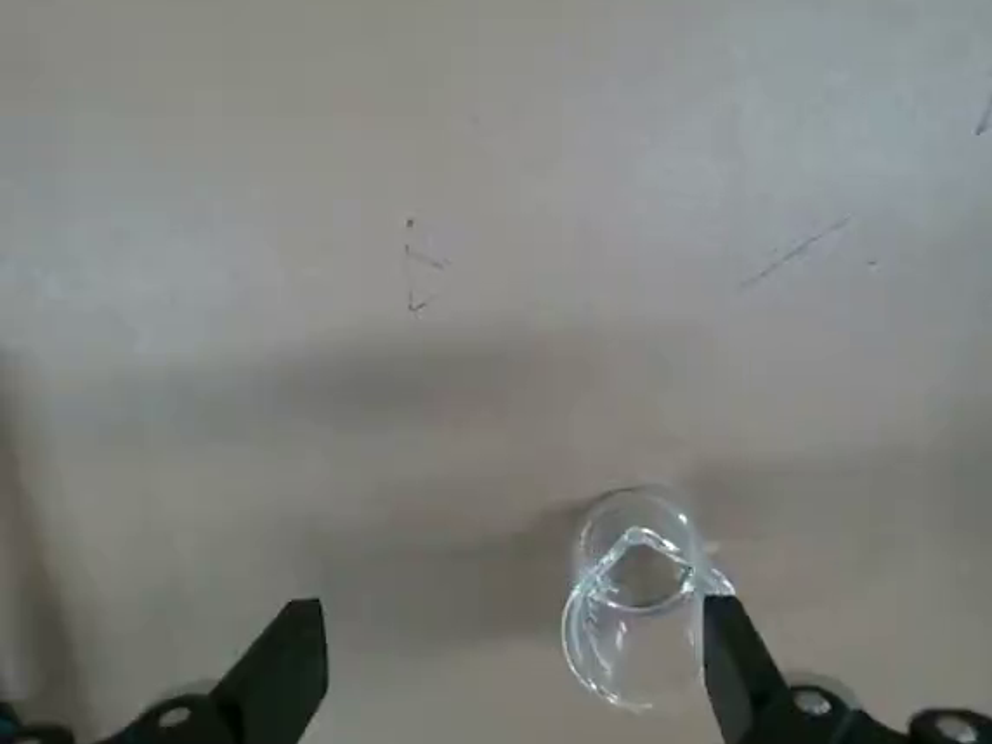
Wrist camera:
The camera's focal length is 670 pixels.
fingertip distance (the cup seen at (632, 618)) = 103 mm
